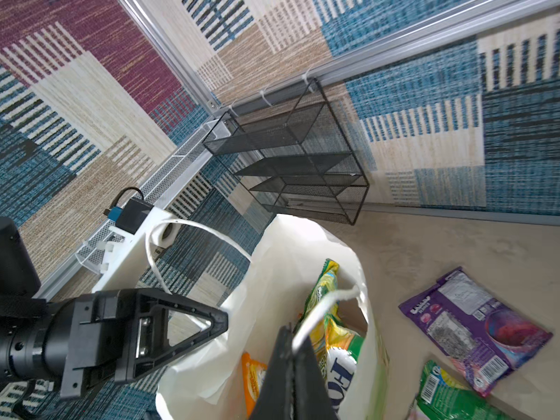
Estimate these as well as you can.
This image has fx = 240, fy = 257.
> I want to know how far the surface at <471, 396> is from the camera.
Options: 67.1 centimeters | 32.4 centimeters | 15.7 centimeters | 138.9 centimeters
32.4 centimeters
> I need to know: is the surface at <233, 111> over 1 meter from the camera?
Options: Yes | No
No
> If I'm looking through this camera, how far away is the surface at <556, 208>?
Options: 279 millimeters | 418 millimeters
418 millimeters
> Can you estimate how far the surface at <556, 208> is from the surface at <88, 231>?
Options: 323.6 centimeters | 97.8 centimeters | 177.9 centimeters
97.8 centimeters
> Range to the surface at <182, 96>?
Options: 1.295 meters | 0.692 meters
0.692 meters
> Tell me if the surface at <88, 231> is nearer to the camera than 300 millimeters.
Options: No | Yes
No
